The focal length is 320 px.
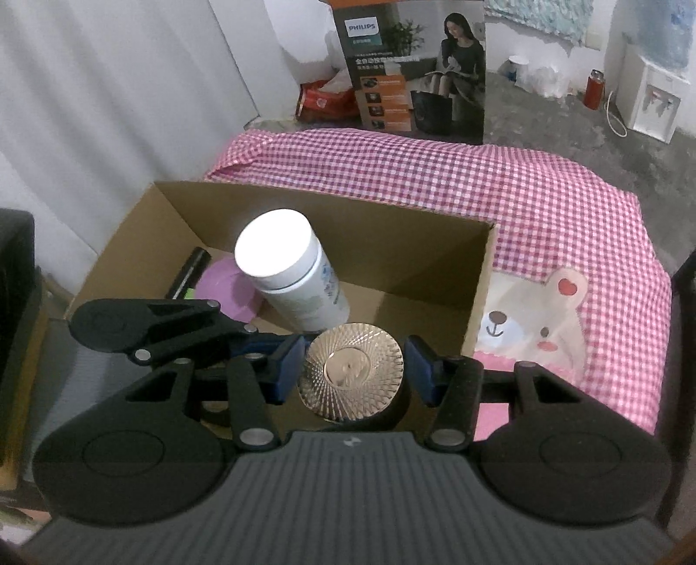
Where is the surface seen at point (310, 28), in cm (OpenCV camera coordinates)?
(-21.4, -117.1, 122.5)

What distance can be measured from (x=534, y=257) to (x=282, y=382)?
26.9 cm

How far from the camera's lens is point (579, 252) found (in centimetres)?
26.6

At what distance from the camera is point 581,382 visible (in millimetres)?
209

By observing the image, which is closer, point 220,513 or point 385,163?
point 220,513

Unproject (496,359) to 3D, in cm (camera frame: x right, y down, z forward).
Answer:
(11.2, 6.8, 23.8)

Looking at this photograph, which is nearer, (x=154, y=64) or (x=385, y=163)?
(x=385, y=163)

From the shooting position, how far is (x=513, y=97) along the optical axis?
1.237 m

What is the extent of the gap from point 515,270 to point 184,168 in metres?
1.287

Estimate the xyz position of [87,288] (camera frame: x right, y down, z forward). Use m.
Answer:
(-0.259, 0.014, 0.238)

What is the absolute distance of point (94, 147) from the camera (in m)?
0.784

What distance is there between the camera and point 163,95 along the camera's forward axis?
93.5cm

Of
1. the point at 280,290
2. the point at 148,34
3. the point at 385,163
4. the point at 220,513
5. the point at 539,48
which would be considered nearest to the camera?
the point at 220,513

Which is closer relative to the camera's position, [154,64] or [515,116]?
[154,64]

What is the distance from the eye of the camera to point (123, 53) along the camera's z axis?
71.3cm

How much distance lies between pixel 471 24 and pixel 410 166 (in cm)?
81.0

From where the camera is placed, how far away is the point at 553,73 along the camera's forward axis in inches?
41.66

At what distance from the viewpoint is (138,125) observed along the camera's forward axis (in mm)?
902

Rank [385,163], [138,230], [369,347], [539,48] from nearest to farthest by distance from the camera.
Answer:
[369,347] → [138,230] → [385,163] → [539,48]

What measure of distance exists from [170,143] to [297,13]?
2.749 ft

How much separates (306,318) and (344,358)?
0.379 feet

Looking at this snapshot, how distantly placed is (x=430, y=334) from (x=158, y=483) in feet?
0.801

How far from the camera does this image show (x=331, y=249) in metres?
0.267
